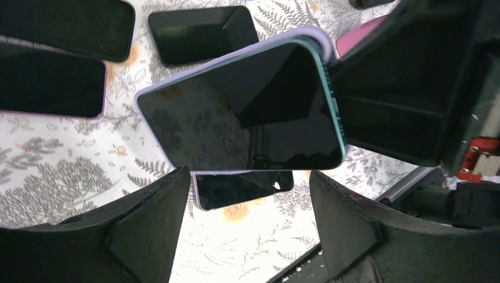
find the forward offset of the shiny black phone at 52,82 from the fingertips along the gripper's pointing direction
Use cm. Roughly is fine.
14 cm or so.
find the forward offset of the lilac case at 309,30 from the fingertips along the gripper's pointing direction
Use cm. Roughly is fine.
3 cm or so.
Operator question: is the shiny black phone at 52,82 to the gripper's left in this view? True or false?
True
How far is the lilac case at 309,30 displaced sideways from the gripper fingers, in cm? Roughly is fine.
3 cm to the right or so.
